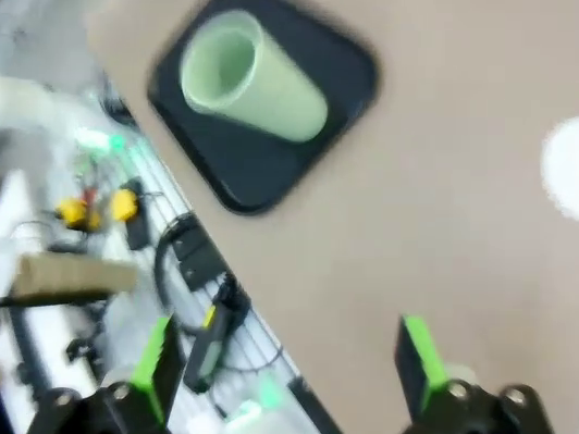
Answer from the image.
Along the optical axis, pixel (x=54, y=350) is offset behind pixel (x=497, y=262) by 47.4 centimetres.
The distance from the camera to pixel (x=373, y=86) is 41.7 centimetres.
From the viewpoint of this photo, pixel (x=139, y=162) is 80.3 centimetres away.
